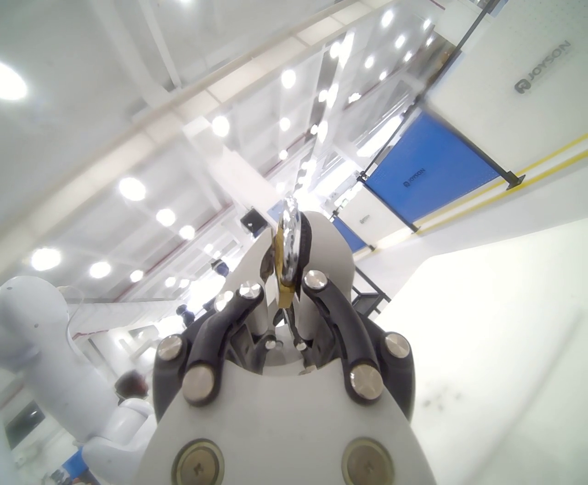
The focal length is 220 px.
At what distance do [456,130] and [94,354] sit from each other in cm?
699.9

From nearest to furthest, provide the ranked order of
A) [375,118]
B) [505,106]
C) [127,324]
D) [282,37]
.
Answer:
[505,106], [282,37], [127,324], [375,118]

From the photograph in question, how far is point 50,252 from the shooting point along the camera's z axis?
2.808 metres

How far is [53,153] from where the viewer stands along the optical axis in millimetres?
2219

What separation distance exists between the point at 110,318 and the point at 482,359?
594.5 centimetres

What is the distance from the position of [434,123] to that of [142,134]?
10.145 ft

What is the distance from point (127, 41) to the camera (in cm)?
203.5

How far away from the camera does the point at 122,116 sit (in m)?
2.517

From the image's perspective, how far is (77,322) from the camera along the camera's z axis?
3748mm

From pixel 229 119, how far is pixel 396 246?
312.3 centimetres

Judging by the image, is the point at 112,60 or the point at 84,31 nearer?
the point at 84,31

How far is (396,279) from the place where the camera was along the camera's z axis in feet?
7.709

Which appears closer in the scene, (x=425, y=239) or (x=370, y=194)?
(x=425, y=239)

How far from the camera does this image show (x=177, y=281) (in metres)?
5.879

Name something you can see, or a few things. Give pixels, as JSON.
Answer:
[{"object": "lock", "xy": [281, 273]}]

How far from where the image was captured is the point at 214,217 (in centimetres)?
516.3

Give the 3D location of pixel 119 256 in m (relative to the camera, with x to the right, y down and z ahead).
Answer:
(-3.102, 0.429, 3.916)

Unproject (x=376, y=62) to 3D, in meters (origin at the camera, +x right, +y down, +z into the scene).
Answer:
(1.753, -3.427, 4.266)
